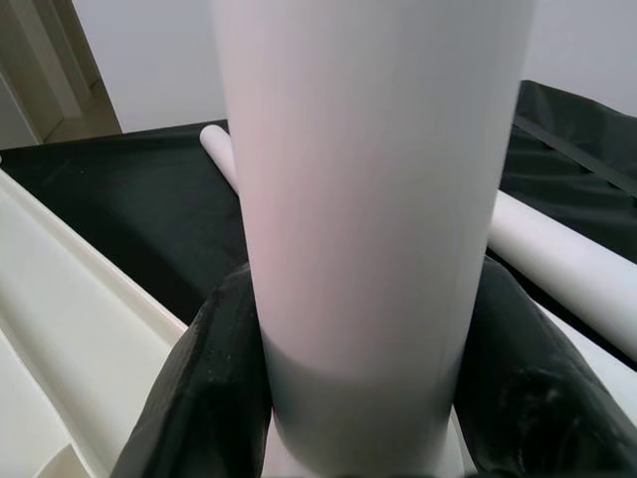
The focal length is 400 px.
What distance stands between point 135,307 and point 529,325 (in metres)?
0.195

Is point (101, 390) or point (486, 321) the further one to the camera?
point (101, 390)

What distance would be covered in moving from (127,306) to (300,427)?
17.1 centimetres

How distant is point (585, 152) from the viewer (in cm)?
37.6

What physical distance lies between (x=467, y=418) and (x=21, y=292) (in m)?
0.247

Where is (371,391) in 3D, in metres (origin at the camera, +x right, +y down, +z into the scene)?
(0.008, 0.024, 0.060)

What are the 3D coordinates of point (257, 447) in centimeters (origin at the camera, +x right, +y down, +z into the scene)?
(-1.0, 3.3, 6.2)

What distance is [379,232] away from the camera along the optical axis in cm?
5.2

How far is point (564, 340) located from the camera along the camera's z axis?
6.0 centimetres

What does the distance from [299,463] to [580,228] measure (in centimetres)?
28.7

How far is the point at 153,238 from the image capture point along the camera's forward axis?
0.895 feet

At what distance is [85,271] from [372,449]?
0.223 metres

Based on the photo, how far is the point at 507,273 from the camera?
71mm

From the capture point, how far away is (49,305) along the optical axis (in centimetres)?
21.3

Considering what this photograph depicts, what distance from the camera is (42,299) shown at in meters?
0.217

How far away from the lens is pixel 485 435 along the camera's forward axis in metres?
0.060

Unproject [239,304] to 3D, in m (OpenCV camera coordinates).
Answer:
(-0.013, 0.012, 0.067)

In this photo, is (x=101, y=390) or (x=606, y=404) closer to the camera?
(x=606, y=404)

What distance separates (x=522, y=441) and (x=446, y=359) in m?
0.015

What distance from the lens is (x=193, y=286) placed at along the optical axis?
22.8 centimetres

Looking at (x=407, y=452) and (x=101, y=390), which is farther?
(x=101, y=390)
